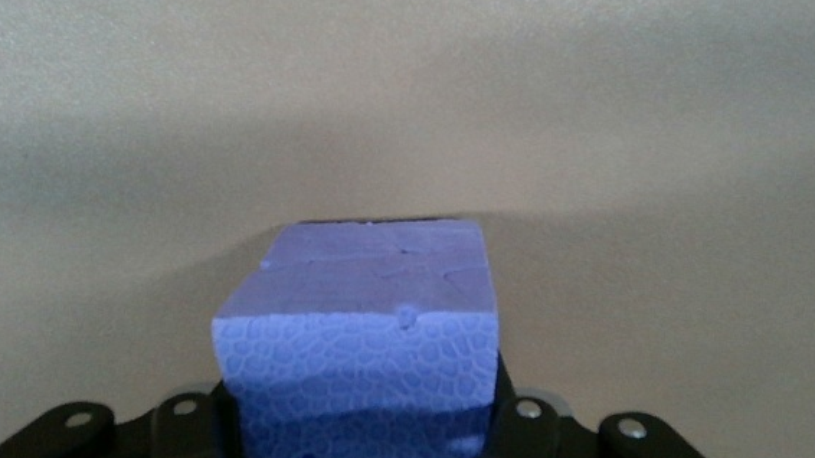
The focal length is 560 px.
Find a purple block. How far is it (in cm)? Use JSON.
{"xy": [357, 340], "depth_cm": 11.3}
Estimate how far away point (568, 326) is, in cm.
18.4
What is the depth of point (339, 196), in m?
0.172
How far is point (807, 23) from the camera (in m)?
0.168
